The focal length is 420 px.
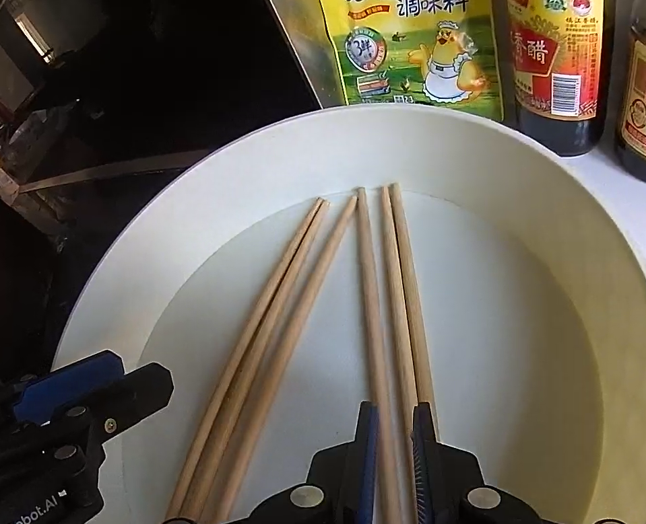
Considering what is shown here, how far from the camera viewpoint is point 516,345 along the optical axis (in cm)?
16.2

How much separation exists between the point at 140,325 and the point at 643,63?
1.098 feet

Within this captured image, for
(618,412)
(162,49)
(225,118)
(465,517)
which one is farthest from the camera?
(225,118)

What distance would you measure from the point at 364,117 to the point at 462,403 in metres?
0.148

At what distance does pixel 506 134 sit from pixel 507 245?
0.058 meters

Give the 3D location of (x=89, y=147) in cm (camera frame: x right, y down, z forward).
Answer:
(-32.9, -16.8, 49.7)

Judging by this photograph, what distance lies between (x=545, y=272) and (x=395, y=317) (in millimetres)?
75

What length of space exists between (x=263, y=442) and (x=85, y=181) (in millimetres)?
526

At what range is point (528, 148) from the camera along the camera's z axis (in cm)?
15.0

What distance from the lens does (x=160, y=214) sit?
0.786ft

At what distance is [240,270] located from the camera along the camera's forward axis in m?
0.251

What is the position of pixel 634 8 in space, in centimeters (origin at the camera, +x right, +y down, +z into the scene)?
(15.1, -14.5, 14.1)

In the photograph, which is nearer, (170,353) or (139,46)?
(170,353)

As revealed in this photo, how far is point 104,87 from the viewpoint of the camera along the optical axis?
1.187 ft

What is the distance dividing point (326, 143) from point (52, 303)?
0.243 m

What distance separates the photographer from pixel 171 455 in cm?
19.8

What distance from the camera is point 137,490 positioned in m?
0.194

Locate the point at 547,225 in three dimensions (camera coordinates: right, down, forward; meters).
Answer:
(0.097, -0.019, 0.161)

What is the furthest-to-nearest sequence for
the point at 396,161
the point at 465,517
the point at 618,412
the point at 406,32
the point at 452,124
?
the point at 406,32 > the point at 396,161 > the point at 452,124 > the point at 618,412 > the point at 465,517

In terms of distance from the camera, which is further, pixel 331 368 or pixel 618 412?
pixel 331 368

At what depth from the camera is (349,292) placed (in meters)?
0.210

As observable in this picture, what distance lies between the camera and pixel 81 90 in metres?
0.384

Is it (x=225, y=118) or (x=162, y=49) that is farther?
(x=225, y=118)
